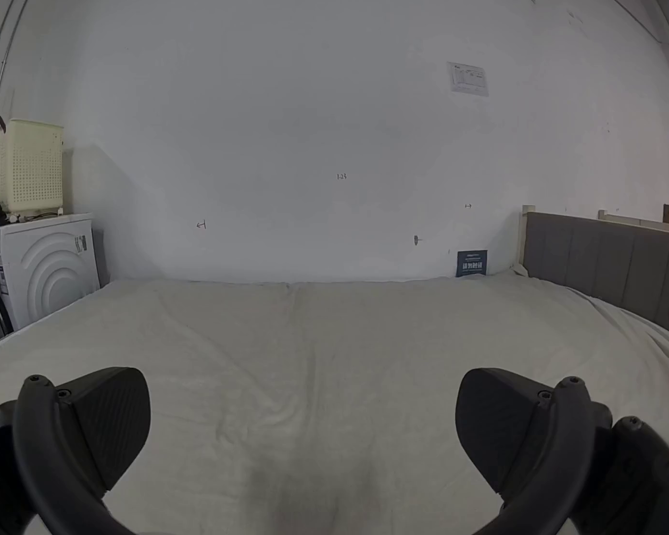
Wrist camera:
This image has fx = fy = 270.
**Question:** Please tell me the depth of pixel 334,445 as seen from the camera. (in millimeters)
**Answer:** Approximately 376 millimeters.

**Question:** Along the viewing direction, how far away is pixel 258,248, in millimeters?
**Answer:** 1186 millimeters.

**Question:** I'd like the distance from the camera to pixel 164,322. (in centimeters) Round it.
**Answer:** About 71 centimeters.

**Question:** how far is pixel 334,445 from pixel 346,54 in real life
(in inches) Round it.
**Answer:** Around 54 inches, point to point.

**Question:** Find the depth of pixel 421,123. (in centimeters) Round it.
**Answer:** Around 109 centimeters.

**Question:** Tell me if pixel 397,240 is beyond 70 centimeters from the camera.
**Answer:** Yes

